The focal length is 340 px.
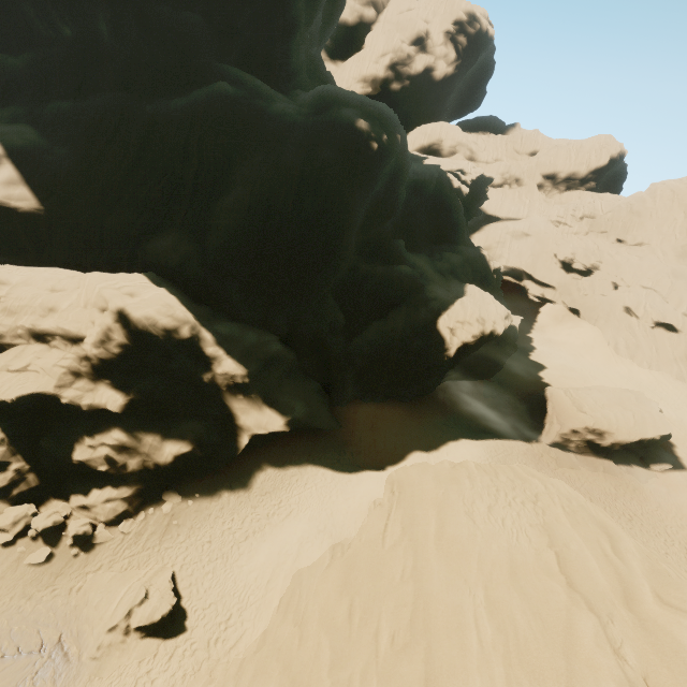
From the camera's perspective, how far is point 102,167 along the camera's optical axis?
29.7 metres

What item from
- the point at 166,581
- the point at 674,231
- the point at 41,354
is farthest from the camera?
the point at 674,231

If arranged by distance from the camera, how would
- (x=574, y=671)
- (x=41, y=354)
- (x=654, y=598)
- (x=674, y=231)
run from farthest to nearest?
1. (x=674, y=231)
2. (x=41, y=354)
3. (x=654, y=598)
4. (x=574, y=671)

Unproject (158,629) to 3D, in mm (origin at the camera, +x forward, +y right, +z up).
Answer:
(16484, -8886, -13728)

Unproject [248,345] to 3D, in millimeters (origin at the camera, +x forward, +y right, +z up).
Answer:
(28750, -7951, -135)

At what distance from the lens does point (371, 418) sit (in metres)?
32.3

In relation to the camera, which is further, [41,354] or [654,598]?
[41,354]

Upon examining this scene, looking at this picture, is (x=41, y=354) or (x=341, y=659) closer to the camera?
(x=341, y=659)

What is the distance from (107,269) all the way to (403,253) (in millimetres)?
29444

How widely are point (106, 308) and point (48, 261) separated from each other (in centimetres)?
1225

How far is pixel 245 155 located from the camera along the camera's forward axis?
3164 cm

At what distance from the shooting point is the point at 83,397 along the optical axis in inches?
812

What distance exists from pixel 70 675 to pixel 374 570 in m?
14.3

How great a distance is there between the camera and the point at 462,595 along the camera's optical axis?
1095cm

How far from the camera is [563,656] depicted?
29.4 feet

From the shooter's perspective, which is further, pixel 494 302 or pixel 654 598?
pixel 494 302

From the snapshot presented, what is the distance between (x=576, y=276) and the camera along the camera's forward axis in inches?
2371

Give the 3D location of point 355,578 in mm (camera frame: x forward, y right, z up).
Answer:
(12922, 464, -8823)

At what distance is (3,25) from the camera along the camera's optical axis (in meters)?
29.7

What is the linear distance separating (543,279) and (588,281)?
6.77m

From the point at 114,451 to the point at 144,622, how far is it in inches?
363

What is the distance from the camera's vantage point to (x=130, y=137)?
31.0 m

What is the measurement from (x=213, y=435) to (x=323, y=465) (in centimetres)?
921
